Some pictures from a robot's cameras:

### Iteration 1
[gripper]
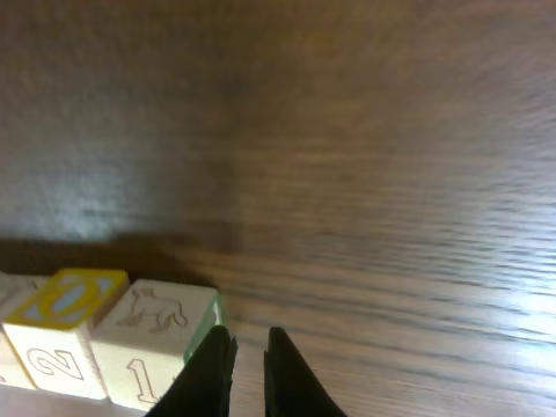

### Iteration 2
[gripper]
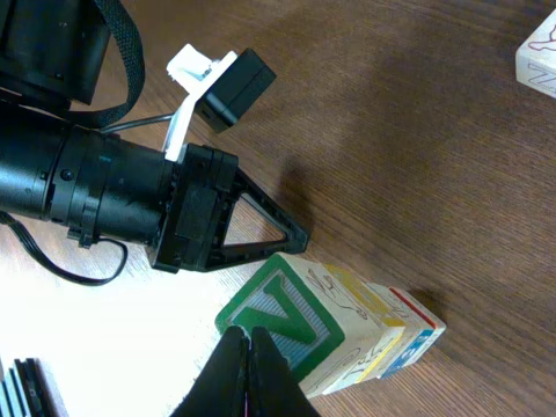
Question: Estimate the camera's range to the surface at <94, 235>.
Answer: Approx. 200 millimeters.

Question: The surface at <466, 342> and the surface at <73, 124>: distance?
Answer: Approx. 240 millimeters.

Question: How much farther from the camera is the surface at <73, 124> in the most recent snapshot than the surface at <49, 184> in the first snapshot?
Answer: 69 millimeters.

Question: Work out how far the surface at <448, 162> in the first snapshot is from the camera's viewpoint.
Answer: Approx. 94 millimeters.

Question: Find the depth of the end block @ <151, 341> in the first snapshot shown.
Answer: Approx. 105 millimeters.

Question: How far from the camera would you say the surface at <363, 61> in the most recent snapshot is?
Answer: Approx. 286 millimeters.

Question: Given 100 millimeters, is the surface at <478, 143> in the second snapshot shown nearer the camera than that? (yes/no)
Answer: No.

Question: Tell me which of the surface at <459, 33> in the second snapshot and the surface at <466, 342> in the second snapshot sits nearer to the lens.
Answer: The surface at <466, 342> in the second snapshot.

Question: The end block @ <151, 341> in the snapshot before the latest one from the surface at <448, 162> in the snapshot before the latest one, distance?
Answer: Approx. 92 millimeters.

